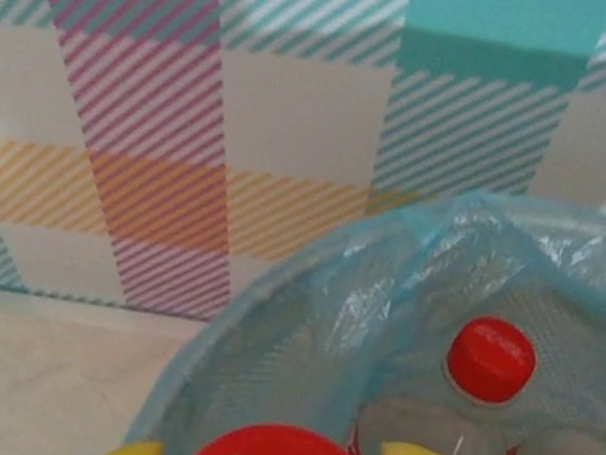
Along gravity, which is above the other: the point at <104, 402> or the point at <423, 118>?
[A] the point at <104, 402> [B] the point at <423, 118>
[B]
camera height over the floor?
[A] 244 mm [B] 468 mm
[B]
